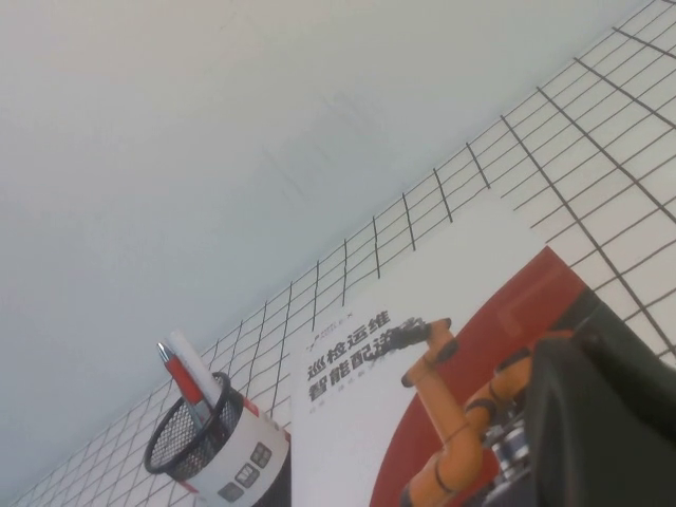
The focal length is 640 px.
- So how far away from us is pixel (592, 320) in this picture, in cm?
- 31.1 cm
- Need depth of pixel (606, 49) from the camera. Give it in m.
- 0.660 m
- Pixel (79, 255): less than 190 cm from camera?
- Yes
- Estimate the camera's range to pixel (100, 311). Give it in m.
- 0.922 m
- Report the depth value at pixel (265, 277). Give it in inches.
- 34.8 in
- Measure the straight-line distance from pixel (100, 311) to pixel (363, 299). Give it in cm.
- 55.8 cm
